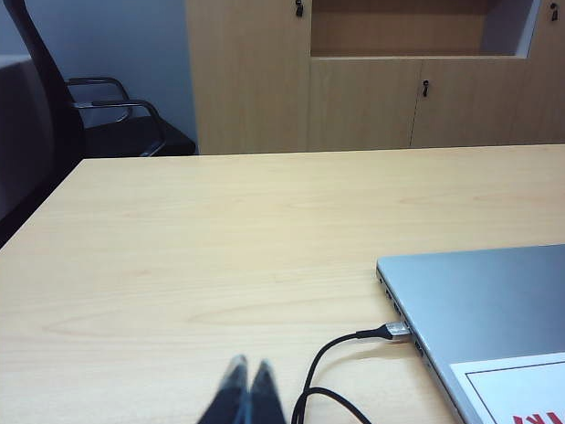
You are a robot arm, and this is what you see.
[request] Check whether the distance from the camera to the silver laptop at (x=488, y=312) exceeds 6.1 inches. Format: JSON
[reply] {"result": true}
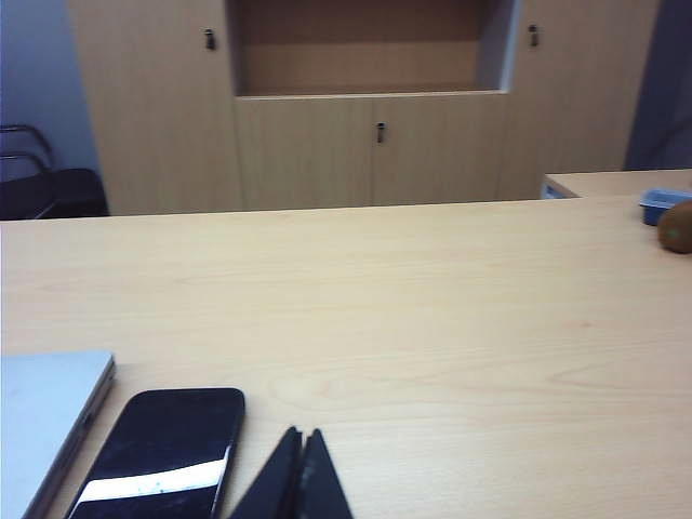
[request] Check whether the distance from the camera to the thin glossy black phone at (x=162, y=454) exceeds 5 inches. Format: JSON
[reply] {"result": true}
